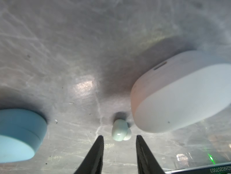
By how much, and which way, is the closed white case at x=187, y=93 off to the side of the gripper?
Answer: Right by 3.4cm
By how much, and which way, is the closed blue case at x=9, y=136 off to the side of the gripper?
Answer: Left by 7.3cm
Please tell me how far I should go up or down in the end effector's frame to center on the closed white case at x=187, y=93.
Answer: Up by 6.2cm
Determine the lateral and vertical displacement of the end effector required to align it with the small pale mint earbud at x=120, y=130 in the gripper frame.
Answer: Right by 0.2cm, up by 1.1cm
